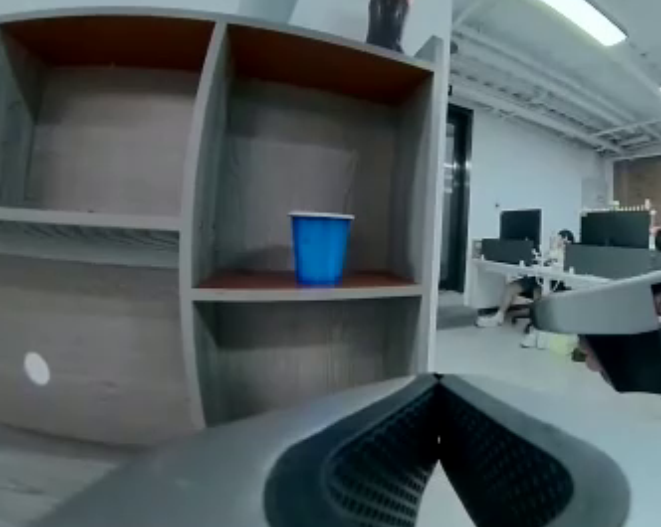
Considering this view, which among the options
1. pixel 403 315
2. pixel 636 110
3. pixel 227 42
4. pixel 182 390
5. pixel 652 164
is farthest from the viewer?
pixel 652 164

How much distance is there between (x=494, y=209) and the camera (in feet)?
10.869

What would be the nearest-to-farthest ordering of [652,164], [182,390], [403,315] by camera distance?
1. [403,315]
2. [182,390]
3. [652,164]

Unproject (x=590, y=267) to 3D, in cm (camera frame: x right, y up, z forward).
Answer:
(195.3, -7.8, 173.5)

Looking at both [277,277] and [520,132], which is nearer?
[277,277]

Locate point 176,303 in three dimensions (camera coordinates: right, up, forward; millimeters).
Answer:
(-212, -55, 425)

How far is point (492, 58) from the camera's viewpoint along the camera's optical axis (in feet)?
6.935

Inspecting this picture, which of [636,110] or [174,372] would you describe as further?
[636,110]

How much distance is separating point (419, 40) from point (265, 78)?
27.3 cm

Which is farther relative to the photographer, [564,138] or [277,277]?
[564,138]

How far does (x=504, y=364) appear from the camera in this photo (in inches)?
81.48

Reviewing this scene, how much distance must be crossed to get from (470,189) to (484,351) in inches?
76.73

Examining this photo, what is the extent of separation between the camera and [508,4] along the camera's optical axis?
1533 millimetres

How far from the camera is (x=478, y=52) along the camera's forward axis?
209.4 cm

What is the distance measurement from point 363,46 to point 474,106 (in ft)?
12.280

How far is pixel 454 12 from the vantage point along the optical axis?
1.810 metres

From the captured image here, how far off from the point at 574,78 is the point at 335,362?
3624mm

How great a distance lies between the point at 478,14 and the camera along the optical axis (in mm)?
1759

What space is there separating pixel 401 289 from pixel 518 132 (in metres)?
4.134

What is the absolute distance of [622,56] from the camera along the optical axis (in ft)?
4.543

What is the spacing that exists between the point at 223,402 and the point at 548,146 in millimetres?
4668

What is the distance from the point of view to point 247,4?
11.65 inches

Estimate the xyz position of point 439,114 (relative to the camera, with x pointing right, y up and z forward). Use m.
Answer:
(0.121, 0.181, 0.318)
